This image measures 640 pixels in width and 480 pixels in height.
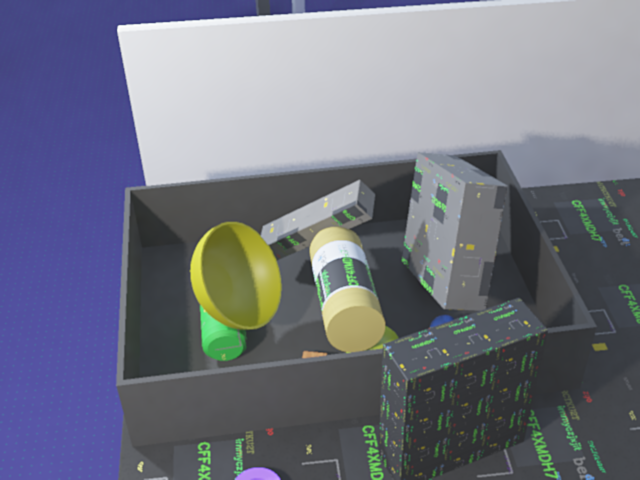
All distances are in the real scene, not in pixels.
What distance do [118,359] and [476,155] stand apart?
65.7 cm

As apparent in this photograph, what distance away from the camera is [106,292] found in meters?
2.613

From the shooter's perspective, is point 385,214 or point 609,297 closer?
point 609,297

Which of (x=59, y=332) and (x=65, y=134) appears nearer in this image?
(x=59, y=332)

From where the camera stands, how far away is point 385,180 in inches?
54.56

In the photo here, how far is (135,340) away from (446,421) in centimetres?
45.4

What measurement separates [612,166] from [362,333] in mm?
928

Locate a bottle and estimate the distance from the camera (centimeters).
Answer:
(346,290), 110.8 centimeters

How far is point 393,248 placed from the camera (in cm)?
138.8

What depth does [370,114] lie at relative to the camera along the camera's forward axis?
64.89 inches

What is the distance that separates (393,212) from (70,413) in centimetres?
124.5

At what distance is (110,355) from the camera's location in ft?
7.929

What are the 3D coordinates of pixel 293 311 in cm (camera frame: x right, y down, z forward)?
(-4.0, 10.7, 128.3)

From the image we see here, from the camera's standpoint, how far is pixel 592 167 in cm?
179.2

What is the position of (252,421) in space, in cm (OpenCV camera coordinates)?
(-8.7, 23.4, 110.9)

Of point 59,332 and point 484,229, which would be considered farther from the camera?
point 59,332

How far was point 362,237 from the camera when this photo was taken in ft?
4.628

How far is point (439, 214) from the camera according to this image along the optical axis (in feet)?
3.897
